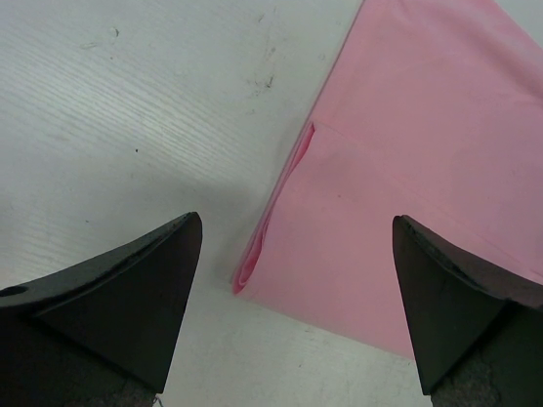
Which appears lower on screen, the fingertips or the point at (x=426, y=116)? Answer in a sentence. The fingertips are lower in the image.
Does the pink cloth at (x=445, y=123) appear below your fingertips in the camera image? No.
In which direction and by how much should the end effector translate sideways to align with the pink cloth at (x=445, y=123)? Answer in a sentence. Centering the tool tip on the pink cloth at (x=445, y=123) calls for a sideways translation of 12.0 centimetres right.
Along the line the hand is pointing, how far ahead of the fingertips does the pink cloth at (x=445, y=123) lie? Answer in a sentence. Only counting the approach direction, the pink cloth at (x=445, y=123) is forward of the fingertip plane by 16.7 centimetres.
